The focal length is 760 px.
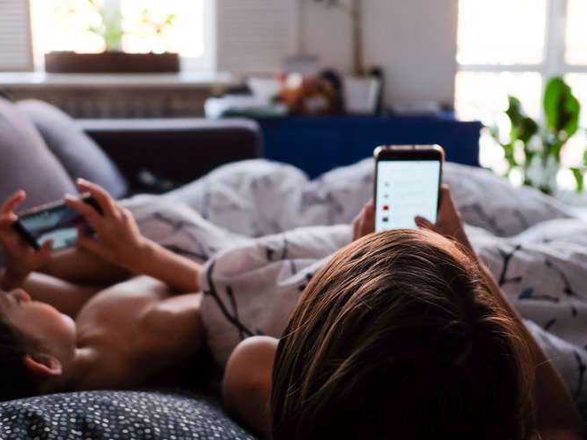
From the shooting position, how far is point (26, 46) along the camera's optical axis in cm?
332

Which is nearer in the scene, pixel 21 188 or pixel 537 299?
pixel 537 299

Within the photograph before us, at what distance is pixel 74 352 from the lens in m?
1.03

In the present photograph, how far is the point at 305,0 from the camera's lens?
3458 millimetres

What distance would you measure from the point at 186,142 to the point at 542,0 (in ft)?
8.18

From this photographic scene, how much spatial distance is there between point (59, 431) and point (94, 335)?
45 centimetres

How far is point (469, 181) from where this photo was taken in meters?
1.77

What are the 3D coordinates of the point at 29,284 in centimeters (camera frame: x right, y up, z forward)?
(-45, -11, 129)

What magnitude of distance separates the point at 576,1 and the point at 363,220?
3440mm

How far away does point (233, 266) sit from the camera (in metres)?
1.15

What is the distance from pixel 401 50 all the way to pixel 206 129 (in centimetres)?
154

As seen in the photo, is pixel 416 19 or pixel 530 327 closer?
pixel 530 327

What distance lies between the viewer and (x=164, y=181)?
7.52 feet

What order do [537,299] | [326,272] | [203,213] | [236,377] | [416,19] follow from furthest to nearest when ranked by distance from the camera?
1. [416,19]
2. [203,213]
3. [537,299]
4. [236,377]
5. [326,272]

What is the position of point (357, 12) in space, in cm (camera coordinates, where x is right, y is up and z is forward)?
(29, 93, 339)

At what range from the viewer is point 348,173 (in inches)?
74.6

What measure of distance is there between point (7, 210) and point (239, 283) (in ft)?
1.45

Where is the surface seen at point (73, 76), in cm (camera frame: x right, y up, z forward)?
(-99, 64, 335)

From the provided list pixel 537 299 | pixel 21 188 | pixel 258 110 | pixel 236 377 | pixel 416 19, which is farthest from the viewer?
pixel 416 19

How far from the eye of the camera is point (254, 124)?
8.11 feet

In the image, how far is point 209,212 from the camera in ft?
5.84

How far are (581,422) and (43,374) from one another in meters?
0.66

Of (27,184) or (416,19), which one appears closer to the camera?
(27,184)
